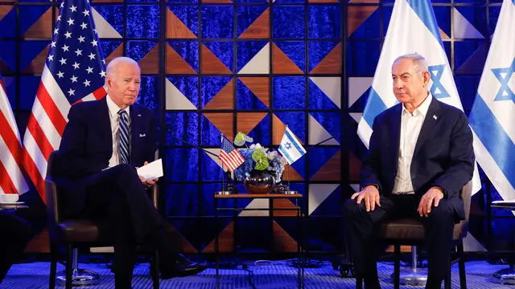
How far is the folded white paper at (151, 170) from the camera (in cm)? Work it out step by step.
Endpoints: (137, 174), (162, 164)
True size ≈ 16.4 cm
Apparent size = √((162 − 137)² + (174 − 164)²) = 27 px
Focal length ≈ 620 px
Distance from the camera = focal length × true size / apparent size = 620 × 16.4 / 27 = 376.6 cm
